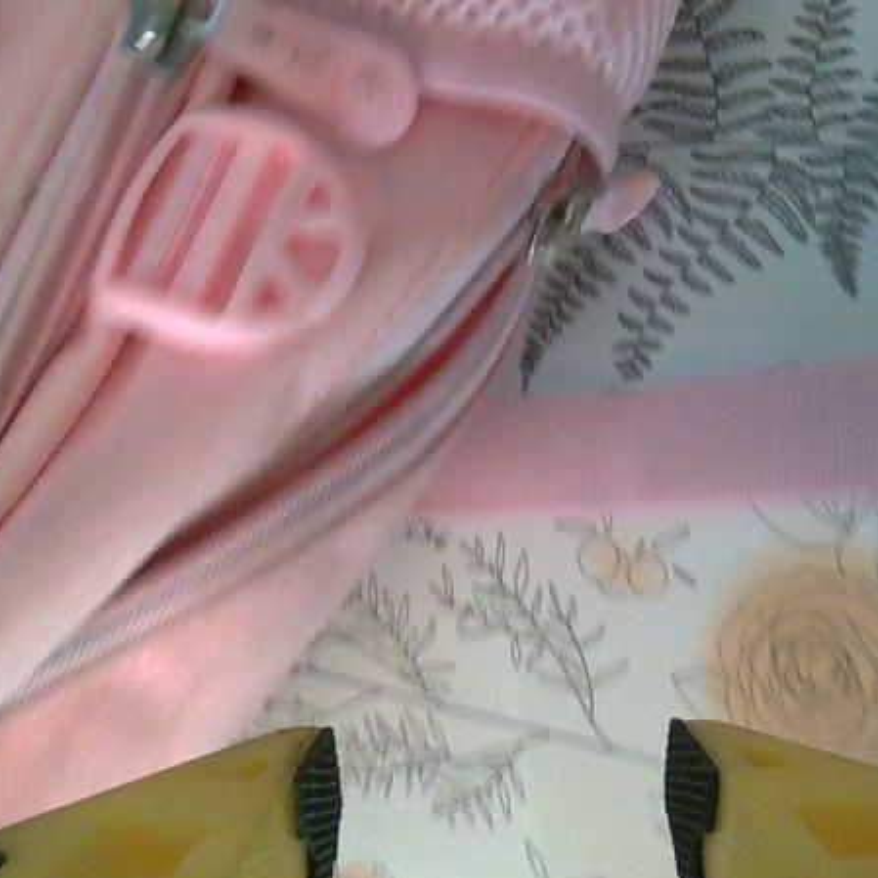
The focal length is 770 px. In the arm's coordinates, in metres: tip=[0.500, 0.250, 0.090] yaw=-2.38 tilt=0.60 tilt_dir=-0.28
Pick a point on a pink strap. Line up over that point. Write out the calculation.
Pink strap: pixel (742, 440)
Going straight down, the gripper lands at: (608, 658)
Gap right in the picture ≈ 0.029 m
Gap up in the picture ≈ 0.045 m
Picture right, in the arm's axes = (cos(yaw), sin(yaw)) = (cos(-2.38), sin(-2.38)) = (-0.724, -0.690)
Picture up, in the arm's axes = (-sin(yaw), cos(yaw)) = (0.690, -0.724)
Move = gap right × picture right + gap up × picture up = 0.029 × (-0.724, -0.690) + 0.045 × (0.690, -0.724) = (0.010, -0.053) m
Goal = tip + move = (0.500, 0.250) + (0.010, -0.053) = (0.510, 0.197) m
Length of the move = √(0.010² + (-0.053)²) = 0.054 m
Lined up to begin with (within 0.02 m)? 0.054 ≥ 0.02, so no
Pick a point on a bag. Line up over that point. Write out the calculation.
Bag: pixel (96, 509)
Going straight down, the gripper lands at: (608, 658)
Gap right in the picture ≈ -0.059 m
Gap up in the picture ≈ 0.033 m
Picture right, in the arm's axes = (cos(yaw), sin(yaw)) = (cos(-2.38), sin(-2.38)) = (-0.724, -0.690)
Picture up, in the arm's axes = (-sin(yaw), cos(yaw)) = (0.690, -0.724)
Move = gap right × picture right + gap up × picture up = -0.059 × (-0.724, -0.690) + 0.033 × (0.690, -0.724) = (0.065, 0.017) m
Goal = tip + move = (0.500, 0.250) + (0.065, 0.017) = (0.565, 0.267) m
Length of the move = √(0.065² + 0.017²) = 0.067 m
Lined up to begin with (within 0.02 m)? 0.067 ≥ 0.02, so no
